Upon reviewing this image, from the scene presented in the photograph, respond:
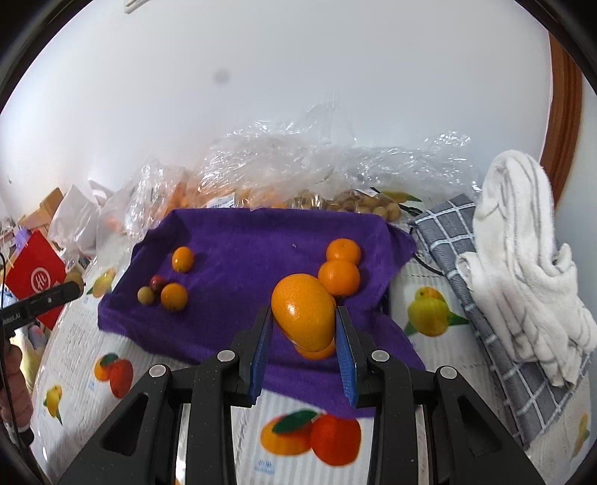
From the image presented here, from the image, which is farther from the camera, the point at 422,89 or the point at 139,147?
the point at 139,147

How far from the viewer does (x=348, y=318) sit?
0.102 meters

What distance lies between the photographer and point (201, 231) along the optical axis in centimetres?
33.7

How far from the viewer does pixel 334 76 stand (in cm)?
26.7

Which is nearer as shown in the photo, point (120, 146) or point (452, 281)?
point (452, 281)

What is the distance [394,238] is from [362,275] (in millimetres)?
74

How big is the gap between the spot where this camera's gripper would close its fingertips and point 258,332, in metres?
0.042

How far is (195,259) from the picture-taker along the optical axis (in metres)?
0.299

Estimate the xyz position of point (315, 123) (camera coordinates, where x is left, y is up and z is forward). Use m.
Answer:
(-0.017, 0.175, 0.273)

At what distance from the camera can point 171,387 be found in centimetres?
6.1

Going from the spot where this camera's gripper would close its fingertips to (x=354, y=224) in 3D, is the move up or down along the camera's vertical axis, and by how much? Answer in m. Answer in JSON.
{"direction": "up", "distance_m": 0.073}

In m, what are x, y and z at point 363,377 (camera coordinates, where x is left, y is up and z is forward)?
(-0.021, -0.043, 0.070)

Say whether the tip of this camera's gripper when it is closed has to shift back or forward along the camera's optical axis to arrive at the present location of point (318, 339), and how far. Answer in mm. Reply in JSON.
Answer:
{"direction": "back", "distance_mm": 26}

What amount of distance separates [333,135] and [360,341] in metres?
0.275

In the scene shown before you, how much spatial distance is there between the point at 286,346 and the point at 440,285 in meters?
0.190

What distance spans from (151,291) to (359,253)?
10.34 inches

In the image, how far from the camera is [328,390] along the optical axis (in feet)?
0.493

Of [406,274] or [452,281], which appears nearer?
[452,281]

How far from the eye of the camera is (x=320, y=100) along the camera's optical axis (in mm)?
299

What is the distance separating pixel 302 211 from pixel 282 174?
0.071 meters

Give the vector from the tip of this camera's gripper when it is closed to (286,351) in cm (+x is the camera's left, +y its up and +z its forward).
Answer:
(1.7, -5.4, 7.3)

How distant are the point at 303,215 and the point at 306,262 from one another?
6.5 centimetres

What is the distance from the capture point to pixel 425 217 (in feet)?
0.874

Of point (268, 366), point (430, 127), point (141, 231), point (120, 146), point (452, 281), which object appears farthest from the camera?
point (120, 146)

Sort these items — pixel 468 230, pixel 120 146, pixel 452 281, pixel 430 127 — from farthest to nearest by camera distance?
pixel 120 146 > pixel 430 127 > pixel 468 230 > pixel 452 281

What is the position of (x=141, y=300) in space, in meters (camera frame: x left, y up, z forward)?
(0.206, -0.060, 0.238)

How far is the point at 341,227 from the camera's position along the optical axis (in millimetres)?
290
